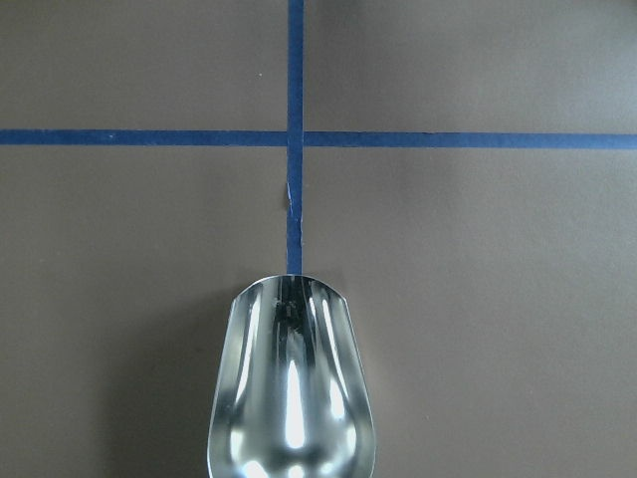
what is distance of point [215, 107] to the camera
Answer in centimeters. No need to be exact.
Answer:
about 30 centimeters
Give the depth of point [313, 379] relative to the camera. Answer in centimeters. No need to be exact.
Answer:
about 28 centimeters
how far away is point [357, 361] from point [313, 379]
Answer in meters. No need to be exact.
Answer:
about 0.03 meters
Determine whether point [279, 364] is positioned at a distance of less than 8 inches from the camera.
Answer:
no
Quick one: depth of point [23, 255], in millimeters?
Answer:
about 296 millimeters
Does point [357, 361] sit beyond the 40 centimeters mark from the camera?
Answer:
no
